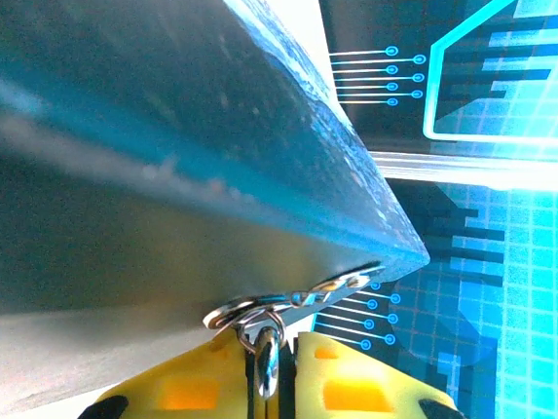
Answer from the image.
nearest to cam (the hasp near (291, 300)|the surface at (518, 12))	The hasp near (291, 300)
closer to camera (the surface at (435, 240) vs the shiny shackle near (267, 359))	The shiny shackle near (267, 359)
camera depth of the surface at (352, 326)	0.692 m
